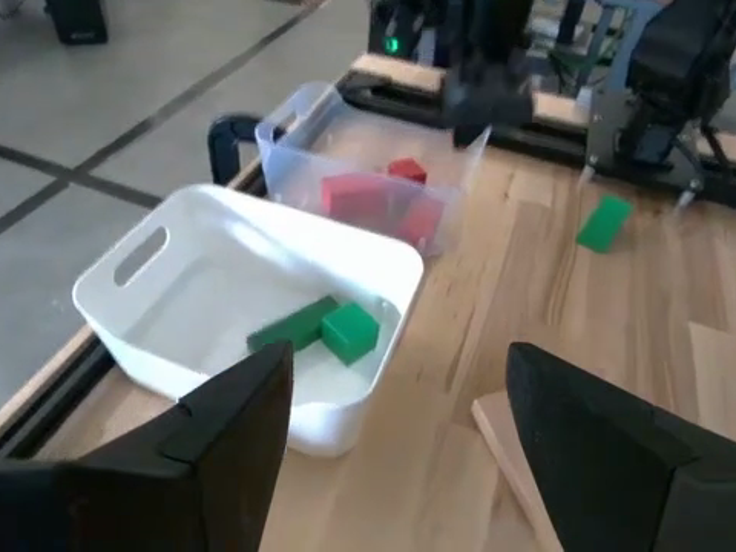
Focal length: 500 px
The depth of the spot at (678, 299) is 17.4 inches.
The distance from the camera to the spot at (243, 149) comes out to 21.3 inches.
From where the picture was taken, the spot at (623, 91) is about 26.3 inches away.
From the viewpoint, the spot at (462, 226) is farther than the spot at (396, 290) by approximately 5.2 inches.
